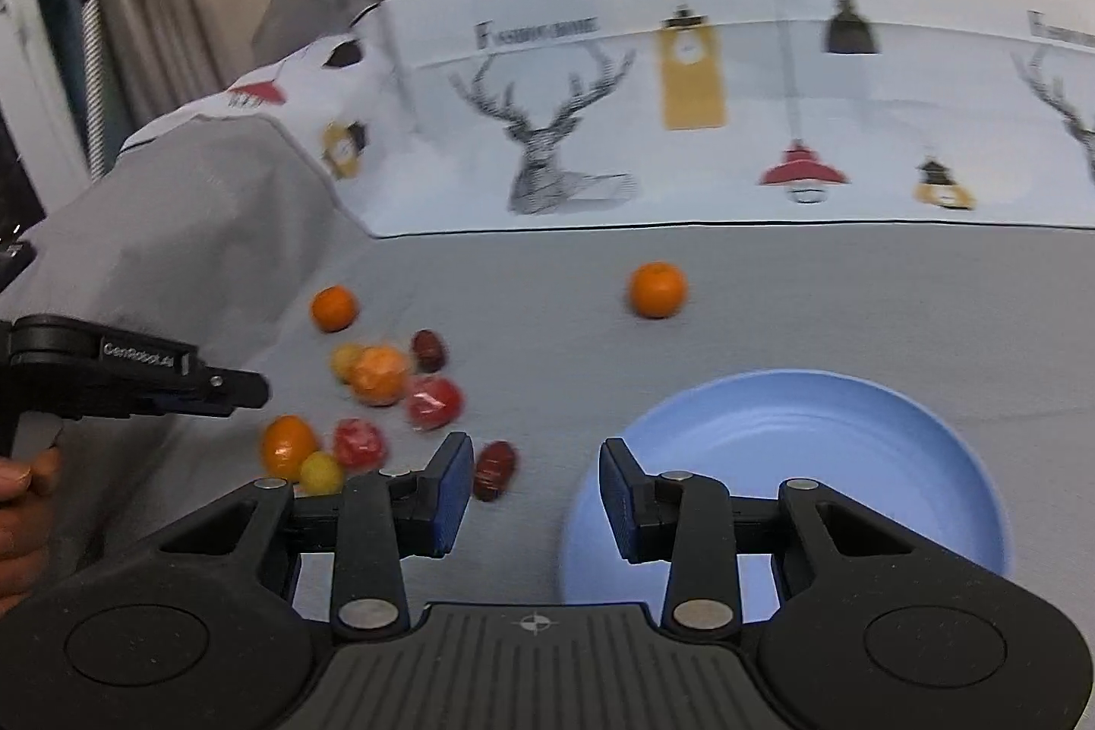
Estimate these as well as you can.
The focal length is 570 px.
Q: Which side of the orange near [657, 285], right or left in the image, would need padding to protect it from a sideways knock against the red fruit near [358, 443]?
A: left
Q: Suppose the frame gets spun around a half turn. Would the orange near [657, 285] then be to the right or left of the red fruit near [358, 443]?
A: left
